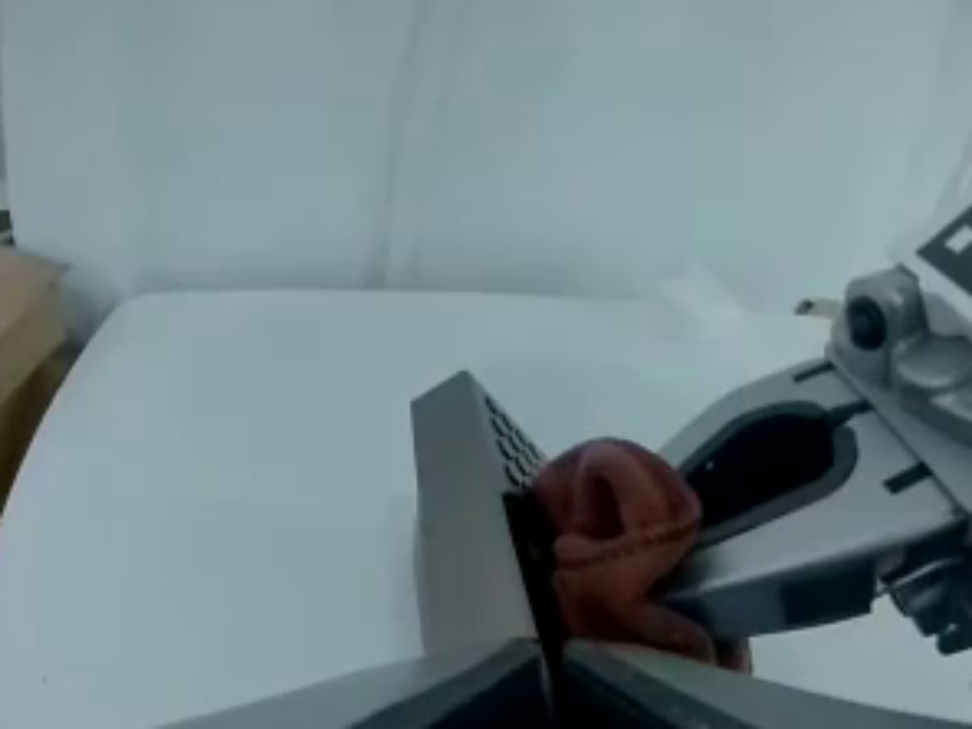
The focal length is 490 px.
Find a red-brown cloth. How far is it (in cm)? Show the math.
Pixel: (625, 517)
Opposite edges: (555, 590), (689, 547)
Apparent size = sqrt((689 - 555)^2 + (590 - 547)^2) = 141 px
Actual size ≈ 4.0 cm
Distance from the camera = focal length * actual size / apparent size = 490 * 4.0 / 141 = 13.9 cm
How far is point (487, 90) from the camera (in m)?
0.45
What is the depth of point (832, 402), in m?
0.15
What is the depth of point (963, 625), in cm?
13.8
